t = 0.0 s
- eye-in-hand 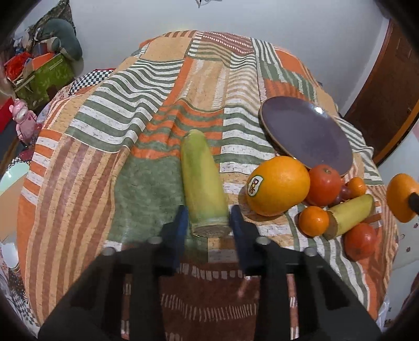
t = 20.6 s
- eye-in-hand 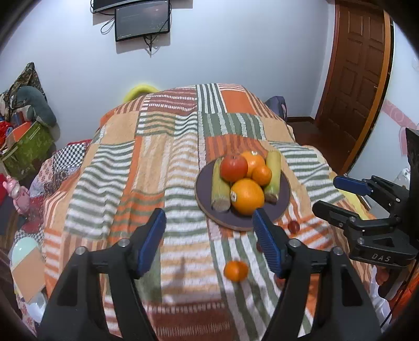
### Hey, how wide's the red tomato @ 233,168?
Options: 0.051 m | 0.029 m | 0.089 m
0.051 m

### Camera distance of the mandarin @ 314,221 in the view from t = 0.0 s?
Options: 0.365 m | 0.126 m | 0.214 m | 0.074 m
0.126 m

